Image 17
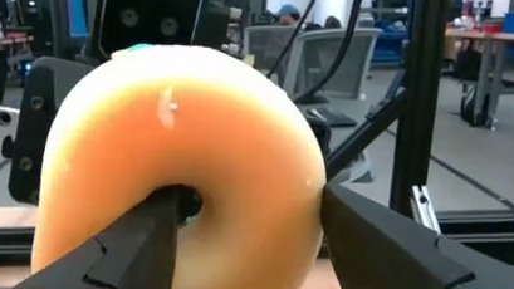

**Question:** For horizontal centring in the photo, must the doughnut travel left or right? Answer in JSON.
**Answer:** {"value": "right"}

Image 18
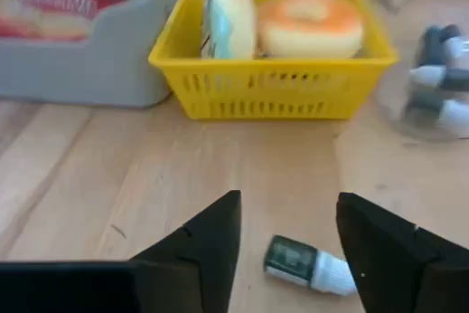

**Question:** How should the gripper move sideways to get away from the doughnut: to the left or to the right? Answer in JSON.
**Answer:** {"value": "left"}

